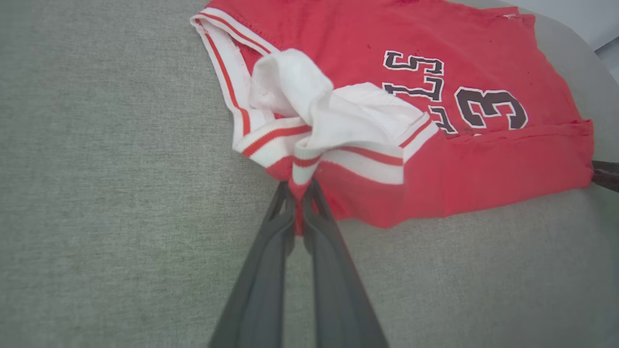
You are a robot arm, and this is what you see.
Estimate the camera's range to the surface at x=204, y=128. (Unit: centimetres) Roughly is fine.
About 16 centimeters.
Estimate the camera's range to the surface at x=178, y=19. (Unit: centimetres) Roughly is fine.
About 19 centimeters.
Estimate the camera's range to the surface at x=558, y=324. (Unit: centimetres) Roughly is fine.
About 19 centimeters.
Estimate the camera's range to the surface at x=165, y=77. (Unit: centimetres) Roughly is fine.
About 17 centimeters.
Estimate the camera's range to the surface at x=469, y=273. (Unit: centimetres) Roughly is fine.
About 18 centimeters.
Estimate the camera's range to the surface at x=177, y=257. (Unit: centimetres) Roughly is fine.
About 13 centimeters.
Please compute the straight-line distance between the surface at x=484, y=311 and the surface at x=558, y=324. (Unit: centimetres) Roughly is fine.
About 10 centimeters.
